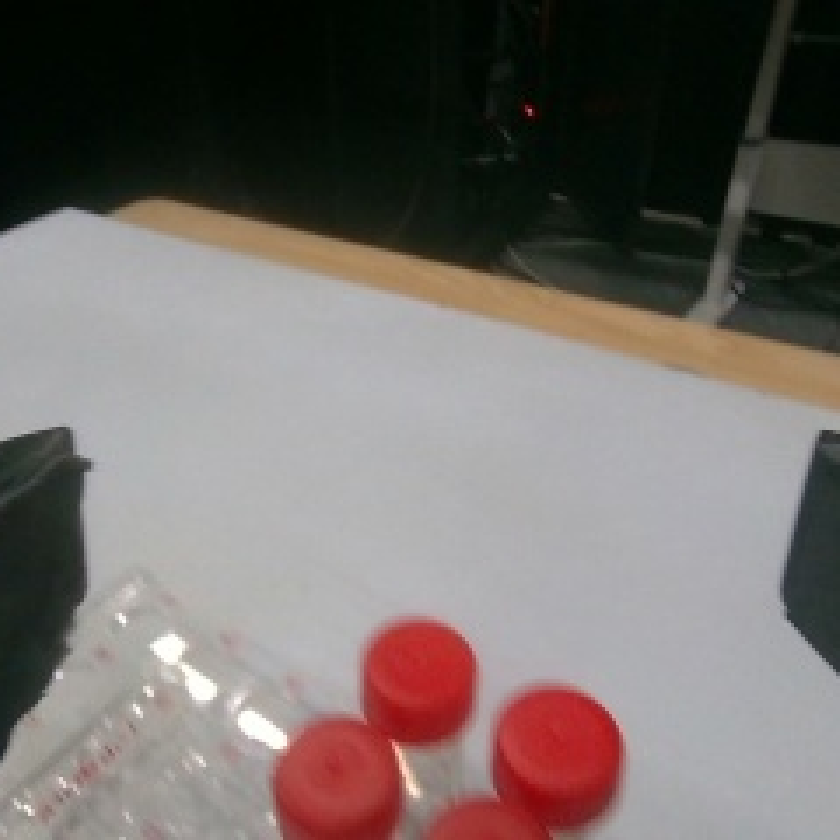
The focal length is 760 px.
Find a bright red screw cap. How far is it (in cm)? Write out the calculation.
Pixel: (337, 785)
Endpoints: (274, 778), (397, 778)
Apparent span = 397 - 274 = 123 px
Physical span: about 1.9 cm
Depth = focal length * physical span / apparent span = 760 * 1.9 / 123 = 11.7 cm
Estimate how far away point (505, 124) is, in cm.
203.0
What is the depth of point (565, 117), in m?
2.043
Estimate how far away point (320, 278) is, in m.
0.557
